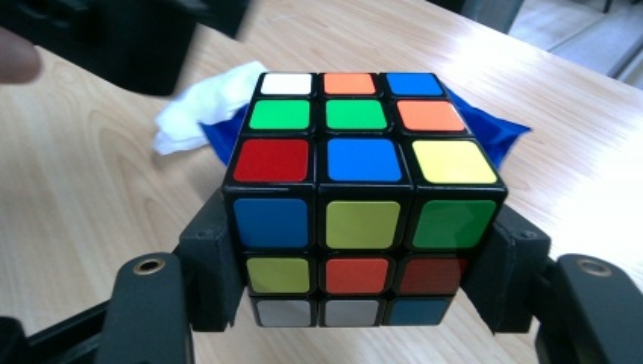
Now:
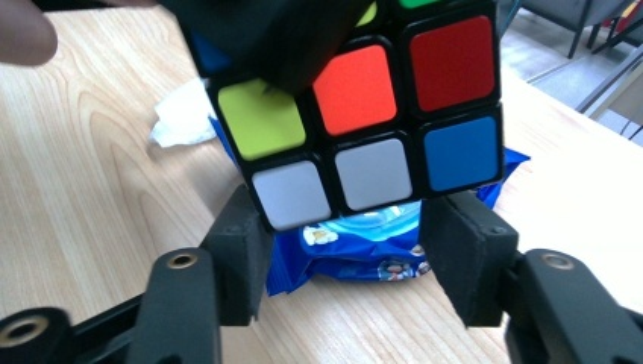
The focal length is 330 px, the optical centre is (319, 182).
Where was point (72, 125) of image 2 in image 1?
[83, 141]
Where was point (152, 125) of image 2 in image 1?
[154, 135]
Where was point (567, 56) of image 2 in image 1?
[603, 11]
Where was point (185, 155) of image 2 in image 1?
[186, 160]
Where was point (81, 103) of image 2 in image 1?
[91, 121]
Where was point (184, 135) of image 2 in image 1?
[183, 142]
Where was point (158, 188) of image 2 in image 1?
[162, 194]
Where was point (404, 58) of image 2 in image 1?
moved
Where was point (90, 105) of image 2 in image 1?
[99, 122]
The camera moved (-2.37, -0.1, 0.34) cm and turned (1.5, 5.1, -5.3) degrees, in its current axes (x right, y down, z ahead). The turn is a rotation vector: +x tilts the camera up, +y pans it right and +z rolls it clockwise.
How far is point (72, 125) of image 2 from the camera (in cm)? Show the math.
In image 1: (83, 141)
Lens distortion: small
With the camera's turn undone = (83, 141) rotated by (-1.5, -5.1, 5.3) degrees = (41, 123)
Disparity in x = 41 - 72 = -31 px
Pixels from centre = 41 - 319 = -278 px
Depth = (focal length * move right - pixels from centre * move ahead) / disparity = (330 * (-2.37) - (-278) * 0.34) / (-31) = (-782.1 - (-94.52)) / (-31) = -687.58 / (-31) = 22.2 cm
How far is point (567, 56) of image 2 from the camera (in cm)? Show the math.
In image 1: (603, 11)
Lens distortion: small
With the camera's turn undone = (603, 11) rotated by (-1.5, -5.1, 5.3) degrees = (565, 56)
Disparity in x = 565 - 567 = -2 px, too small to triangulate
Estimated depth ≈ 261.8 cm
